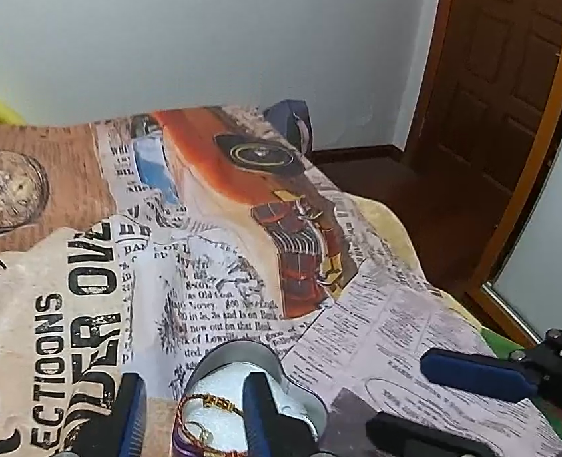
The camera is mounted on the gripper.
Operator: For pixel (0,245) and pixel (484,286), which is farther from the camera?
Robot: pixel (484,286)
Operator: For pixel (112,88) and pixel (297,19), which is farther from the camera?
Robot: pixel (297,19)
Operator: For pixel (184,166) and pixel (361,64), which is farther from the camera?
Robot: pixel (361,64)
